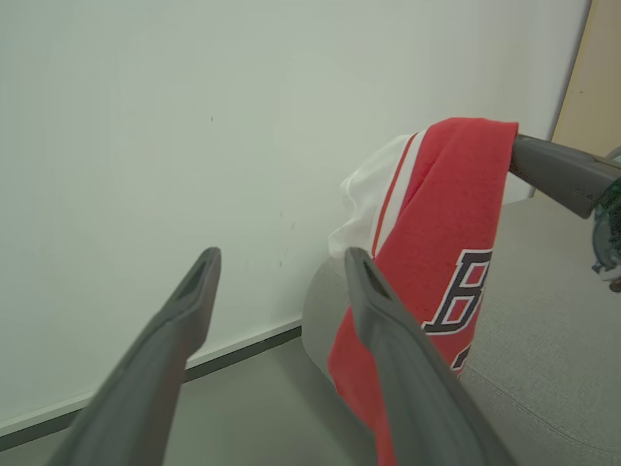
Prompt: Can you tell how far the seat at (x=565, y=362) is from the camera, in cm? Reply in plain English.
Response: From where the picture was taken, the seat at (x=565, y=362) is about 42.5 centimetres away.

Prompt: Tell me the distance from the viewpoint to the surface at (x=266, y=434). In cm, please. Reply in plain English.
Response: The distance from the camera to the surface at (x=266, y=434) is 62.4 centimetres.

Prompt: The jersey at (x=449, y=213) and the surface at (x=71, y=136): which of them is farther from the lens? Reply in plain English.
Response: Seen from the camera, of the jersey at (x=449, y=213) and the surface at (x=71, y=136) the further one is the surface at (x=71, y=136).

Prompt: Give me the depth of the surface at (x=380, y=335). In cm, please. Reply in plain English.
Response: From the lens, the surface at (x=380, y=335) is about 8.8 centimetres away.

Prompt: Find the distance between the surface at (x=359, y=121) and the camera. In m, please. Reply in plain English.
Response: The surface at (x=359, y=121) has a depth from the camera of 0.776 metres.

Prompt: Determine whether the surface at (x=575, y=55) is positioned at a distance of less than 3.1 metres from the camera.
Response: Yes

